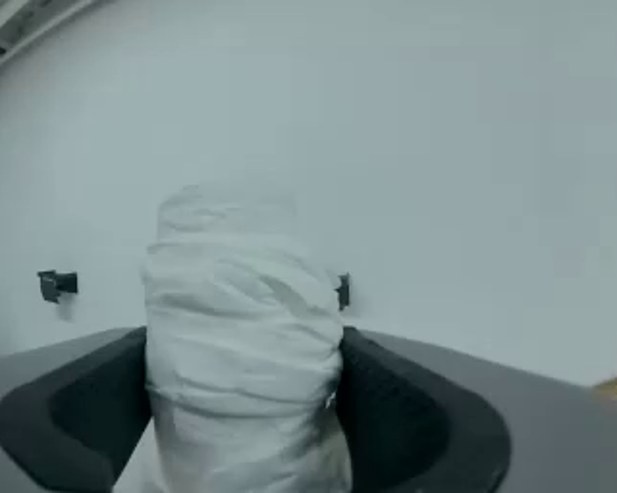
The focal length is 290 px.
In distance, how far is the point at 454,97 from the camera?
76.7 centimetres

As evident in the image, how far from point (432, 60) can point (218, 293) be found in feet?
3.208

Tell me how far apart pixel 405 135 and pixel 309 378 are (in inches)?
33.09

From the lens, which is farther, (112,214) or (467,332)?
(112,214)

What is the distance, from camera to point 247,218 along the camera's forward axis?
0.282 ft

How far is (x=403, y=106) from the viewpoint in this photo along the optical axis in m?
0.791

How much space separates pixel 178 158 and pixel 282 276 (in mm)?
985

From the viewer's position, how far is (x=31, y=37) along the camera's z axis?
959 mm

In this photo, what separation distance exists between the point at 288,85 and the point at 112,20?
1055 millimetres

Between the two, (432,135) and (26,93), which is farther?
(26,93)

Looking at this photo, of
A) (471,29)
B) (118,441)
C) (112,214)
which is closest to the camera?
(118,441)

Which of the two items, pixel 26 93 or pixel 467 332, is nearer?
pixel 467 332

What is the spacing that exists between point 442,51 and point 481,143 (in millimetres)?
306

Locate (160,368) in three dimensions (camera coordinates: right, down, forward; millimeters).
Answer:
(-41, 37, 77)

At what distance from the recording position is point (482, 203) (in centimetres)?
78.3

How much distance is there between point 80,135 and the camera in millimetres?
986

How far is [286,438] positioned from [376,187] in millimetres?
795

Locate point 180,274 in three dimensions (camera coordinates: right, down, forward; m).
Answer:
(-0.036, 0.009, 0.078)

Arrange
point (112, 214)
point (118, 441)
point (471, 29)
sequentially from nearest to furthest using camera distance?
point (118, 441) → point (471, 29) → point (112, 214)

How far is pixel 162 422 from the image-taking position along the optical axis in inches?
3.15

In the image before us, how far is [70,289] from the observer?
101.9 cm

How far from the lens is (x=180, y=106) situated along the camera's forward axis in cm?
89.6

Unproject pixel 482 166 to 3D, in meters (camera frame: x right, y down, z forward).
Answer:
(0.500, -0.203, 0.774)
